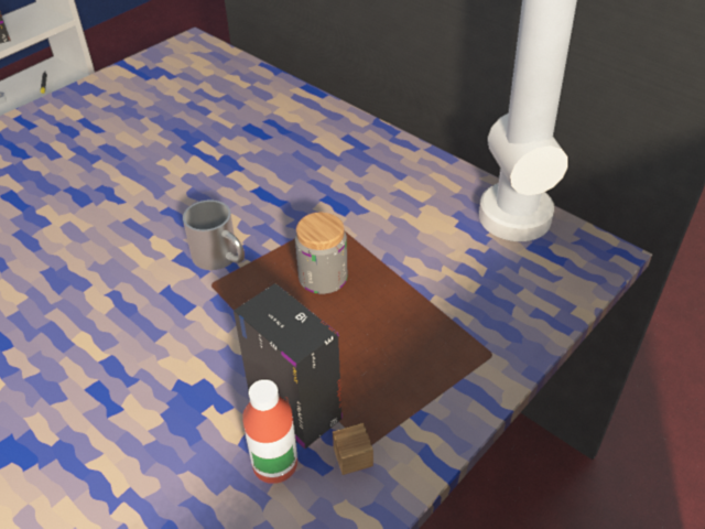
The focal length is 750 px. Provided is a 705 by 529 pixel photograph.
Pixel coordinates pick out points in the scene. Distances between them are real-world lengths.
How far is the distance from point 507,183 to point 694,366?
3.473 ft

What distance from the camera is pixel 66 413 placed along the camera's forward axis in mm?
961

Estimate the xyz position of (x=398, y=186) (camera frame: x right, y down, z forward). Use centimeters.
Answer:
(7.8, -13.2, 127.6)

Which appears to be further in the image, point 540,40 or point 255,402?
point 540,40

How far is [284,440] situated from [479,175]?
0.648m

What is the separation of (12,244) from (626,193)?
39.14 inches

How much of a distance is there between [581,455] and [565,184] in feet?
2.345

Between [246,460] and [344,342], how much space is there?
215 mm

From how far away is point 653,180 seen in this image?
1.196 metres

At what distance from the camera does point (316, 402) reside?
876mm

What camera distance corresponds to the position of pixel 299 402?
33.45 inches

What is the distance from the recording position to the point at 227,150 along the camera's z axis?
4.448 ft

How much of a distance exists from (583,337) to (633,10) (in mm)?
475

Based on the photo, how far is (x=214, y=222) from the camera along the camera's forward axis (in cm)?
116.0

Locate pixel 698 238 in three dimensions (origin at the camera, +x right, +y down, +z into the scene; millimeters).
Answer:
(1041, -78, 2228)

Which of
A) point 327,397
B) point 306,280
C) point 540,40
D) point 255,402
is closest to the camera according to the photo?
point 255,402

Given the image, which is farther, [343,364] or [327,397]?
[343,364]

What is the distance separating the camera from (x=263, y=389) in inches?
31.68

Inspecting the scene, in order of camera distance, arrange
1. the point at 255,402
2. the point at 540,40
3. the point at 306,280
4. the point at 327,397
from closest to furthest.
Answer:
the point at 255,402 → the point at 327,397 → the point at 540,40 → the point at 306,280

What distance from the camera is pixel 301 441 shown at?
911mm

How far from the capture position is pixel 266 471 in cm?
86.7

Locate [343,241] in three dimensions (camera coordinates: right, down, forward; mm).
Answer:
(-13, -32, 1054)
